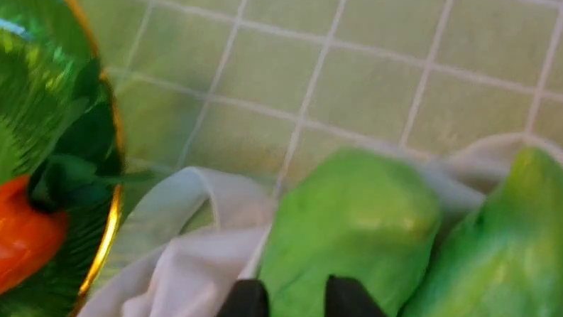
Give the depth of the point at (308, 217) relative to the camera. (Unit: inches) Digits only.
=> 6.5
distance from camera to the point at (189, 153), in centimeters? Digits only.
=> 30.9
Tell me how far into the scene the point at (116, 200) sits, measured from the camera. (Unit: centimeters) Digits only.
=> 26.7
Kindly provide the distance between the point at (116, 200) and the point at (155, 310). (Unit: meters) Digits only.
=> 0.054
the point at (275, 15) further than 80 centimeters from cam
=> No
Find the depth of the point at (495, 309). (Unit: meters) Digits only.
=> 0.171
